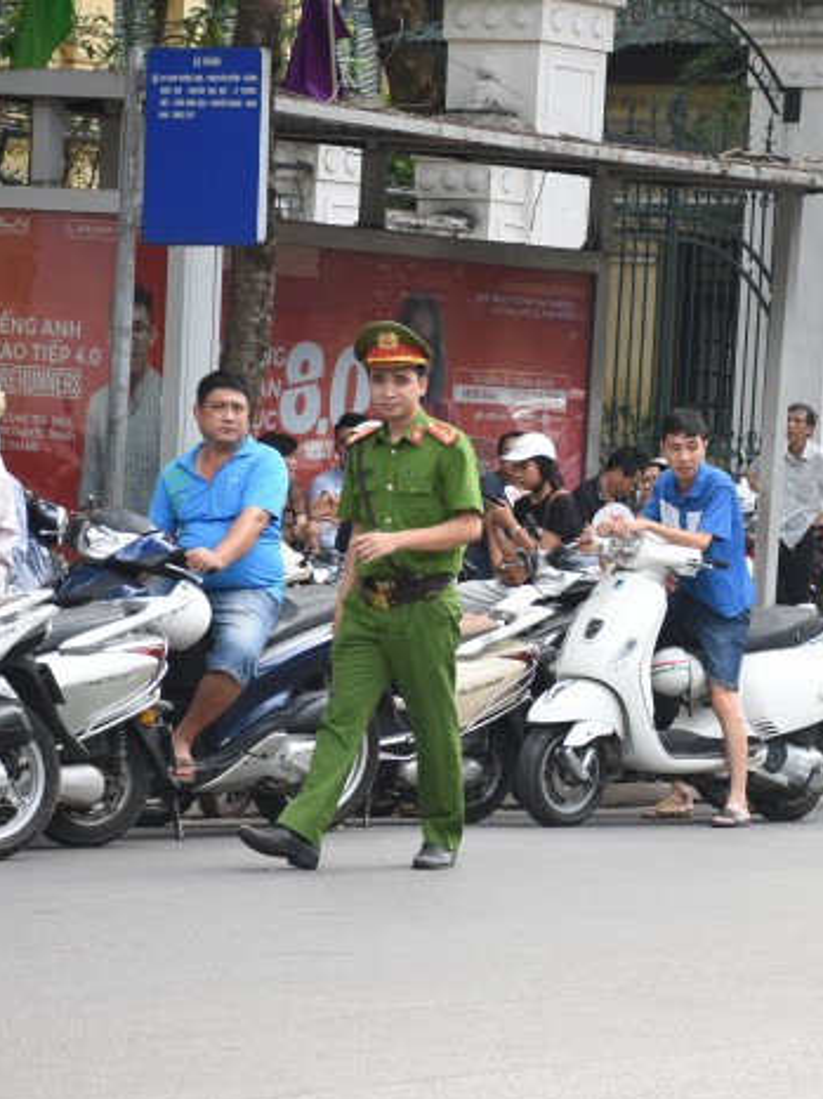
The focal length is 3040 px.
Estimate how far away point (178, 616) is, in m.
11.64
